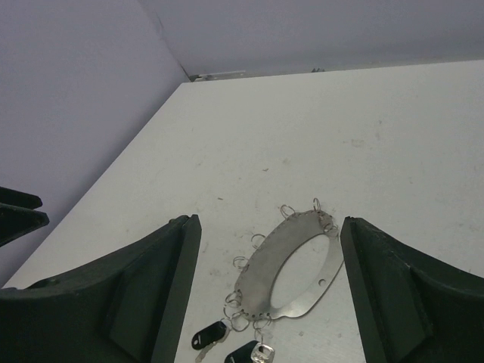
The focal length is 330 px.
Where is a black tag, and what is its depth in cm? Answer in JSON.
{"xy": [213, 333], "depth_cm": 40.4}
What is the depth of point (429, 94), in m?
0.540
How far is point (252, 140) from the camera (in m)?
0.642
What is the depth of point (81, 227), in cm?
67.3
